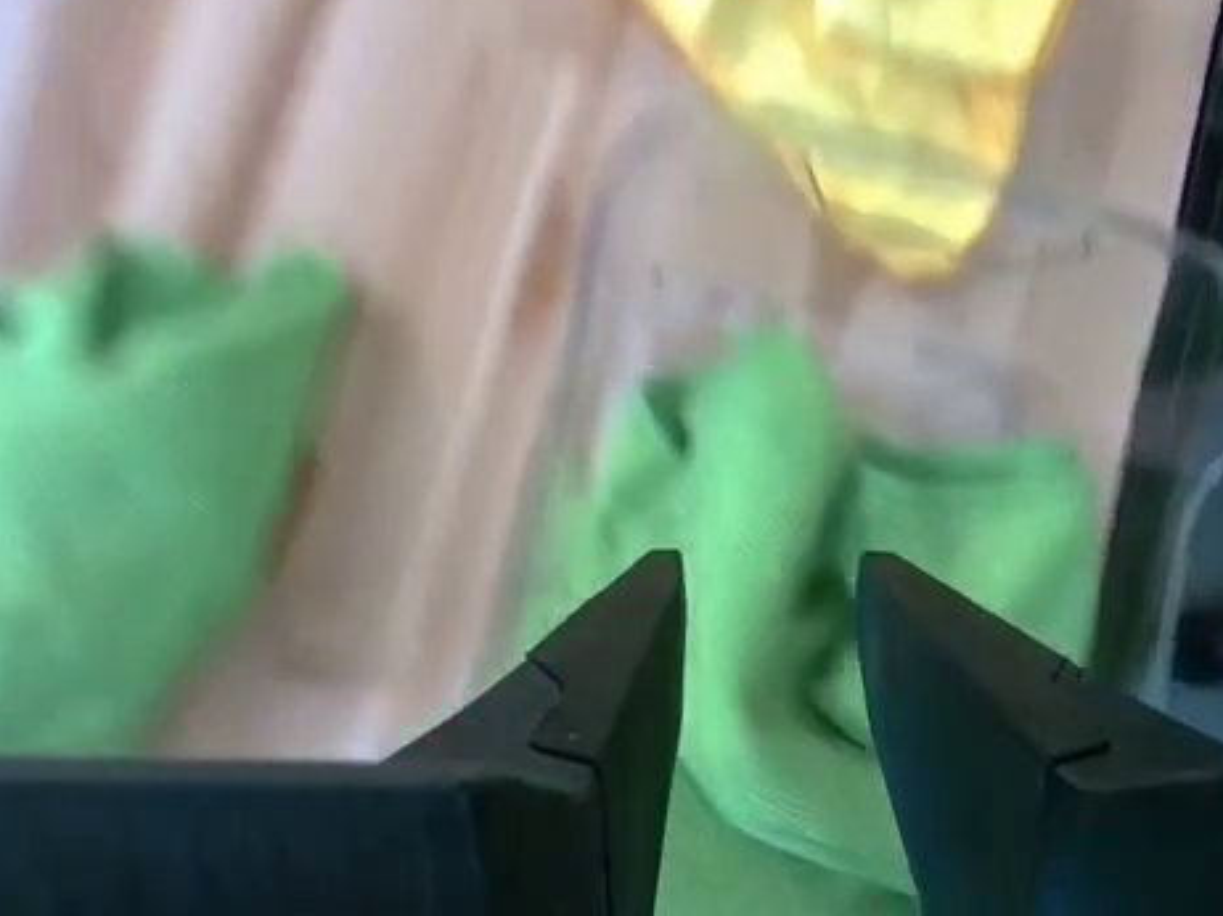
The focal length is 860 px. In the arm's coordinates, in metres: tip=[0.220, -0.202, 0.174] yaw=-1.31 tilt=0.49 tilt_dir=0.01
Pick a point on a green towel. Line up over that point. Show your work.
Green towel: at (80, 438)
Going straight down, the gripper lands at: (662, 572)
Error right in the image ≈ -0.167 m
Error up in the image ≈ 0.039 m
Image right, in the arm's axes = (cos(yaw), sin(yaw)) = (cos(-1.31), sin(-1.31)) = (0.258, -0.966)
Image up, in the arm's axes = (-sin(yaw), cos(yaw)) = (0.966, 0.258)
Move = error right × image right + error up × image up = -0.167 × (0.258, -0.966) + 0.039 × (0.966, 0.258) = (-0.005, 0.171) m
Goal = tip + move = (0.220, -0.202) + (-0.005, 0.171) = (0.215, -0.031) m
Length of the move = √((-0.005)² + 0.171²) = 0.171 m
Lined up to begin with (within 0.02 m)? 0.171 ≥ 0.02, so no
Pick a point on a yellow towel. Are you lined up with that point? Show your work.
Yellow towel: at (869, 59)
Going straight down, the gripper lands at: (662, 572)
Error right in the image ≈ 0.073 m
Error up in the image ≈ 0.181 m
Image right, in the arm's axes = (cos(yaw), sin(yaw)) = (cos(-1.31), sin(-1.31)) = (0.258, -0.966)
Image up, in the arm's axes = (-sin(yaw), cos(yaw)) = (0.966, 0.258)
Move = error right × image right + error up × image up = 0.073 × (0.258, -0.966) + 0.181 × (0.966, 0.258) = (0.194, -0.024) m
Goal = tip + move = (0.220, -0.202) + (0.194, -0.024) = (0.414, -0.226) m
Length of the move = √(0.194² + (-0.024)²) = 0.195 m
Lined up (within 0.02 m)? 0.195 ≥ 0.02, so no
